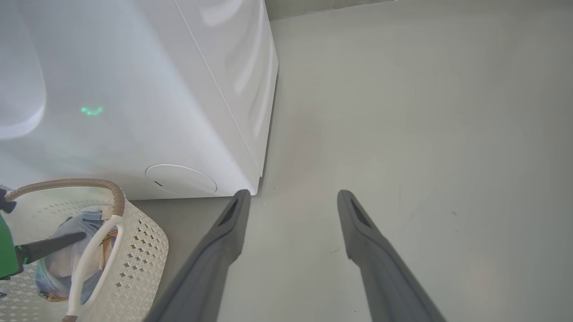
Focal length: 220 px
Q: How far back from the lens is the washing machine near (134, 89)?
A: around 19.7 cm
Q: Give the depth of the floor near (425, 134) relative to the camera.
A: around 39.8 cm
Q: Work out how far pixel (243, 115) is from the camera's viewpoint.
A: around 32.2 cm
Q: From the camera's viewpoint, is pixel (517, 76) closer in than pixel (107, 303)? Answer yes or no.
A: no
